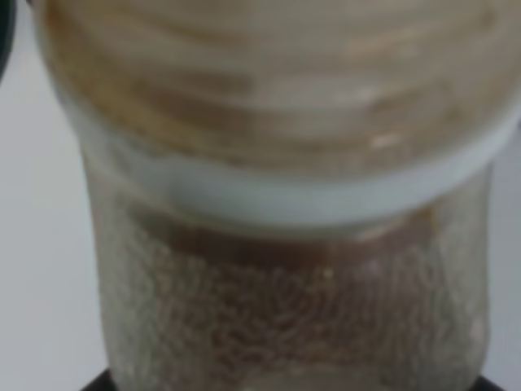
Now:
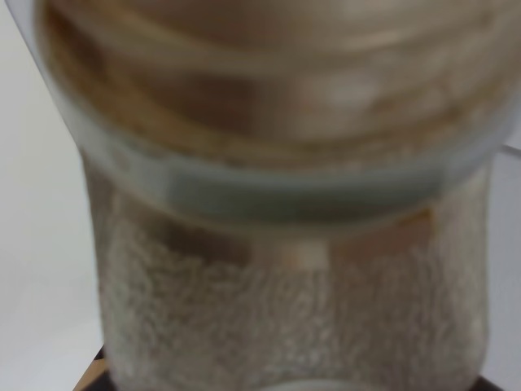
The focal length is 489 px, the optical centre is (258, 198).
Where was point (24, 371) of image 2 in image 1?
out of view
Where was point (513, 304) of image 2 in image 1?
out of view
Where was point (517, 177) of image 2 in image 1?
out of view
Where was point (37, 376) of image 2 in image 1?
out of view
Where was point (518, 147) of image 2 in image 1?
out of view
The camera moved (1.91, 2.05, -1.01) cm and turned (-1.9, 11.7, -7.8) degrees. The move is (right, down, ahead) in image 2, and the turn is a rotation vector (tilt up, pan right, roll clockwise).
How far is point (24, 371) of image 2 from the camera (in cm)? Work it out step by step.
Match in image 1: out of view, so can't triangulate
Depth by eye ≈ 36.1 cm
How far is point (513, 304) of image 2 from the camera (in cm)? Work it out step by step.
Match in image 1: out of view, so can't triangulate
Depth by eye ≈ 40.9 cm
